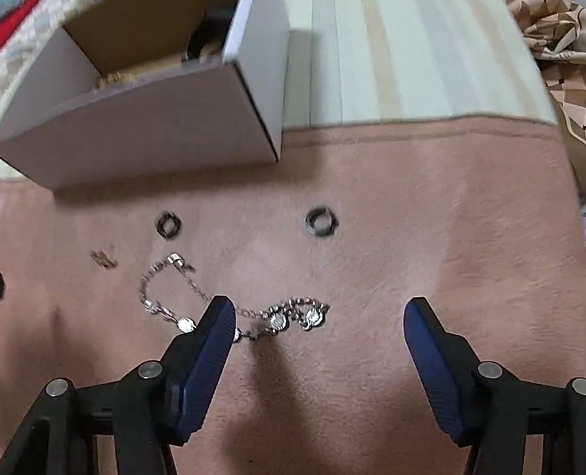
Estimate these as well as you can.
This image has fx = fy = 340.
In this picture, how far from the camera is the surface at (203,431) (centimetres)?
Approximately 12.8 centimetres.

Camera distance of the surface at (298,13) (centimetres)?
Depth: 20.8 centimetres.

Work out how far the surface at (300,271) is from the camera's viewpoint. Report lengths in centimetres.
14.4 centimetres or so.

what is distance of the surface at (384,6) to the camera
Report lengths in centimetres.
Estimated at 19.2 centimetres.

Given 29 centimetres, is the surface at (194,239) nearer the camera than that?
Yep

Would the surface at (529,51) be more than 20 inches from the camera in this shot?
Nope

